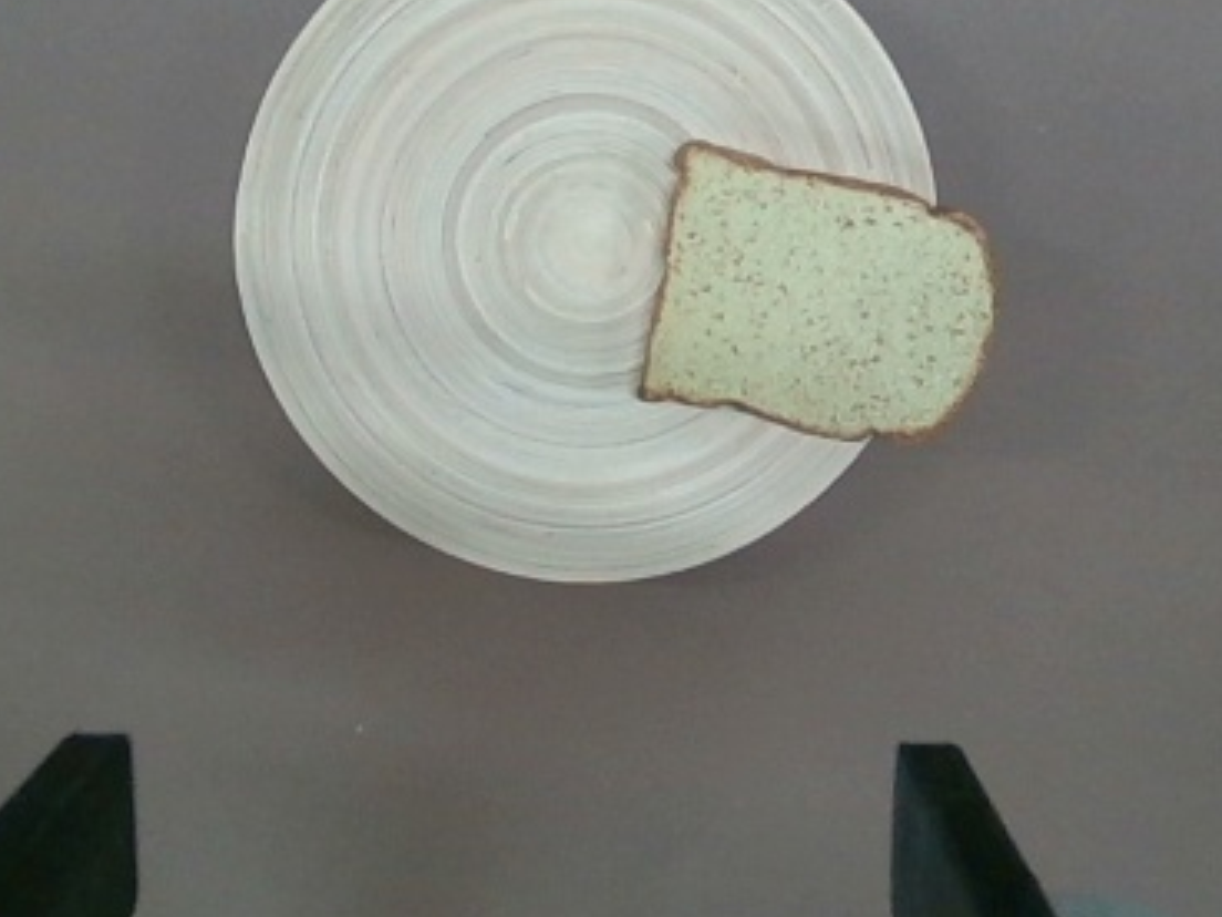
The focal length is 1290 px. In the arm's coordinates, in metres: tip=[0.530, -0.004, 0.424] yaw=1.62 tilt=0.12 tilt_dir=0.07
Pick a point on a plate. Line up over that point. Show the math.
Plate: at (493, 267)
Where the gripper would land: (574, 224)
Error right in the picture ≈ -0.037 m
Error up in the picture ≈ -0.018 m
Picture right, in the arm's axes = (cos(yaw), sin(yaw)) = (cos(1.62), sin(1.62)) = (-0.049, 0.999)
Picture up, in the arm's axes = (-sin(yaw), cos(yaw)) = (-0.999, -0.049)
Move = error right * picture right + error up * picture up = -0.037 * (-0.049, 0.999) + (-0.018) * (-0.999, -0.049) = (0.020, -0.036) m
Target = tip + move = (0.530, -0.004) + (0.020, -0.036) = (0.550, -0.040) m
Distance to move = sqrt(0.020^2 + (-0.036)^2) = 0.041 m
Lined up before the move (within 0.02 m)? 0.041 >= 0.02, so no
